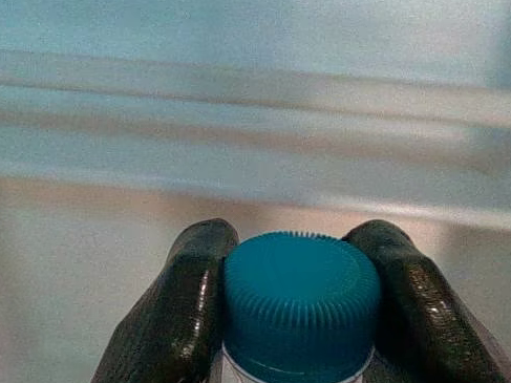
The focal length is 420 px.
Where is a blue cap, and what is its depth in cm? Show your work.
Pixel: (301, 290)
Opposite edges: (227, 310), (376, 310)
Apparent size = 376 − 227 = 149 px
Physical size ≈ 2.5 cm
Depth = focal length × physical size / apparent size = 420 × 2.5 / 149 = 7.0 cm
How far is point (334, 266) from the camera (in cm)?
7.6
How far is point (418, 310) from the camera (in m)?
0.07
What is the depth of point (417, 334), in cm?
6.2
